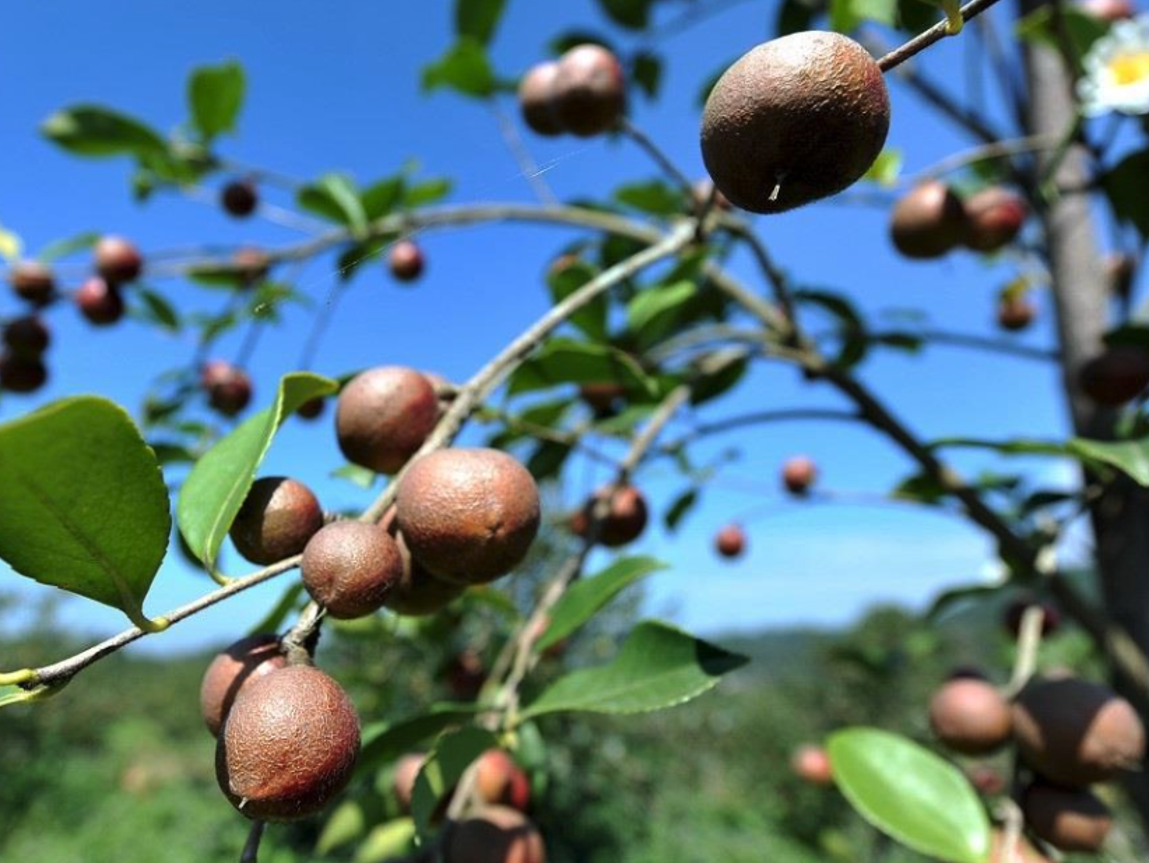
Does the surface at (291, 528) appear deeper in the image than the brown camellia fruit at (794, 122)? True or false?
true

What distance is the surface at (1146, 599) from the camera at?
Somewhere near 424 millimeters.

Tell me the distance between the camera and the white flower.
That's 486 millimeters.

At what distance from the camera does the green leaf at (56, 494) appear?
Estimated at 178 millimeters.

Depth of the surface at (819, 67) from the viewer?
The depth is 158 millimeters.

